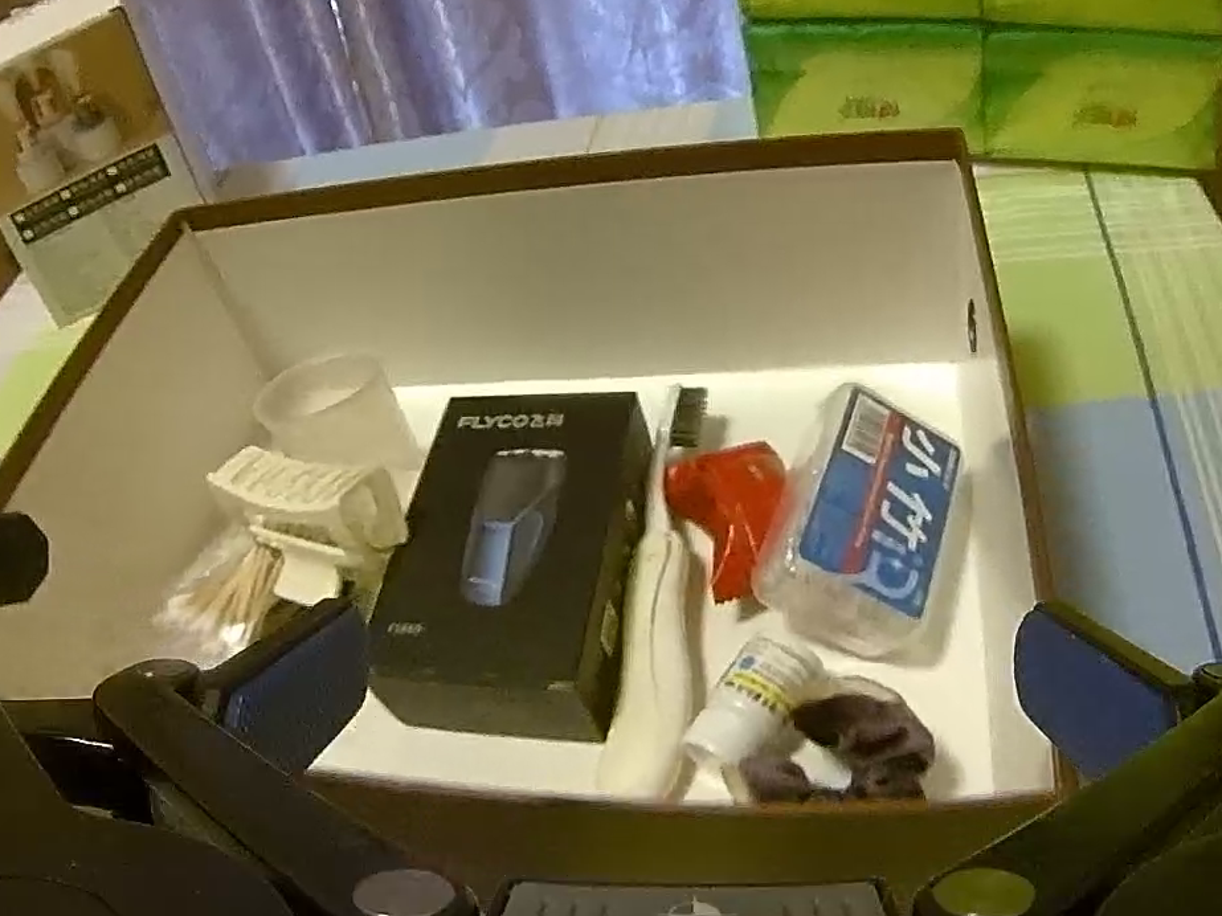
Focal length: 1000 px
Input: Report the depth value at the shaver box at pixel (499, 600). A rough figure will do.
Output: 31 cm.
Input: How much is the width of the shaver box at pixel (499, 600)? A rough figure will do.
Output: 8 cm.
